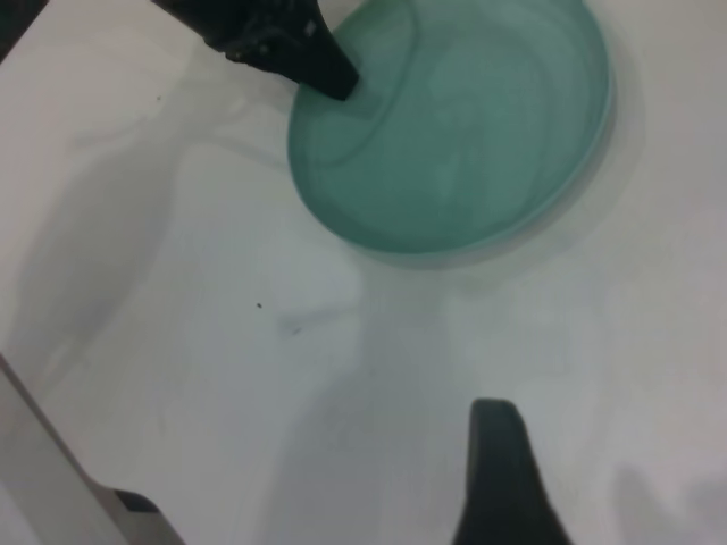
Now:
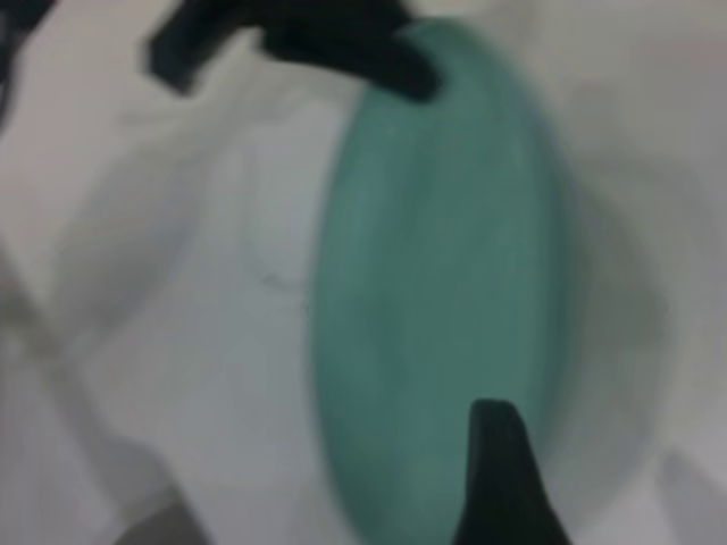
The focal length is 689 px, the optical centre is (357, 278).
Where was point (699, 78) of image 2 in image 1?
[668, 86]
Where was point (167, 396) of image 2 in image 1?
[163, 433]
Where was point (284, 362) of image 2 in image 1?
[288, 385]
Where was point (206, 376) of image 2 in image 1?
[204, 407]
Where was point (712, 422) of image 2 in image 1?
[722, 397]
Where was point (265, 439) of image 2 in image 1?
[275, 464]
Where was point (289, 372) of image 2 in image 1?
[294, 394]
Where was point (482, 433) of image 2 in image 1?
on the gripper
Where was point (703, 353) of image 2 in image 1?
[705, 334]
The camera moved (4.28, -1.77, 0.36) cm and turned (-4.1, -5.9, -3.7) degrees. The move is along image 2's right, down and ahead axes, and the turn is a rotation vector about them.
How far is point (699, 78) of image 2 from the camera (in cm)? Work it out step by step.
Same point in image 1: (668, 86)
Lens distortion: small
With the camera's turn undone = (668, 86) rotated by (4.1, 5.9, 3.7) degrees = (781, 44)
Disparity in x = 781 − 699 = 82 px
Pixels from centre = 781 − 357 = 424 px
Depth = (focal length × move right − pixels from centre × move ahead) / disparity = (689 × 4.28 − 424 × 0.36) / 82 = (2948.92 − 152.64) / 82 = 2796.28 / 82 = 34.1 cm
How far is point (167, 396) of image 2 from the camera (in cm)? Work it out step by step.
Same point in image 1: (163, 433)
Lens distortion: small
With the camera's turn undone = (163, 433) rotated by (4.1, 5.9, 3.7) degrees = (232, 369)
Disparity in x = 232 − 167 = 65 px
Pixels from centre = 232 − 357 = -125 px
Depth = (focal length × move right − pixels from centre × move ahead) / disparity = (689 × 4.28 − (-125) × 0.36) / 65 = (2948.92 − (-45)) / 65 = 2993.92 / 65 = 46.1 cm
